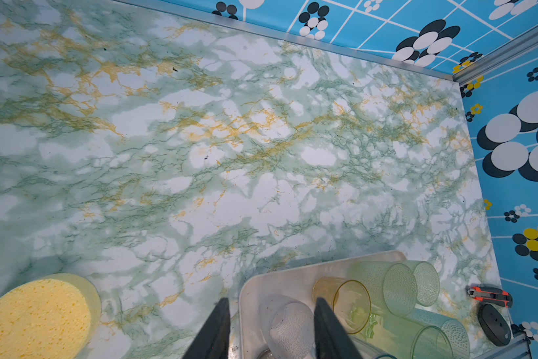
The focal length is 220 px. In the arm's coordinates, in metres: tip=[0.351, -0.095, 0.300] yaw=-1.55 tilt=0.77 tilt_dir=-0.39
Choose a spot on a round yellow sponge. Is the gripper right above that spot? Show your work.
Round yellow sponge: at (37, 326)
Spot straight below the gripper: (204, 257)
Error right in the picture ≈ -0.180 m
Error up in the picture ≈ -0.061 m
Picture right, in the arm's axes = (cos(yaw), sin(yaw)) = (cos(-1.55), sin(-1.55)) = (0.021, -1.000)
Picture up, in the arm's axes = (-sin(yaw), cos(yaw)) = (1.000, 0.021)
Move = error right × picture right + error up × picture up = -0.180 × (0.021, -1.000) + (-0.061) × (1.000, 0.021) = (-0.065, 0.179) m
New position = tip + move = (0.351, -0.095) + (-0.065, 0.179) = (0.286, 0.084) m
Distance to move = √((-0.065)² + 0.179²) = 0.190 m
Lined up (within 0.02 m)? 0.190 ≥ 0.02, so no
